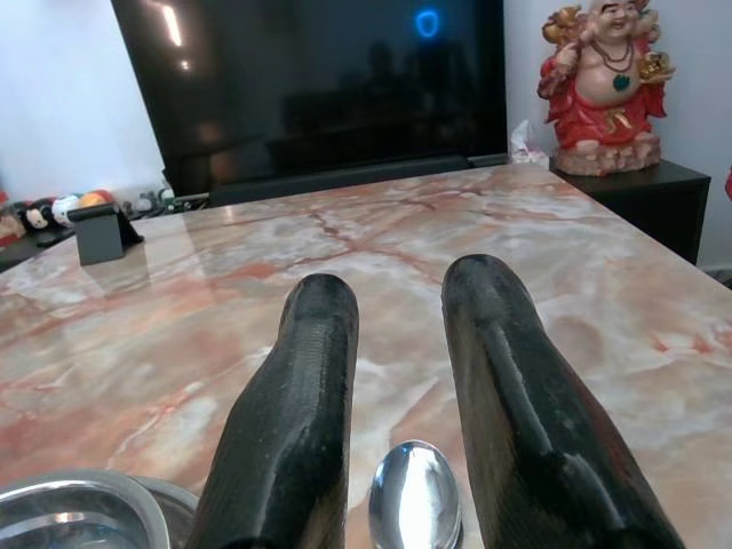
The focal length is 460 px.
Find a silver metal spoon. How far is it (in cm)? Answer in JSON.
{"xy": [414, 495], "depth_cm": 19.3}
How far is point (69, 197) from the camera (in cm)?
153.7
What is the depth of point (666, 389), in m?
0.251
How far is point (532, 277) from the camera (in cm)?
39.4
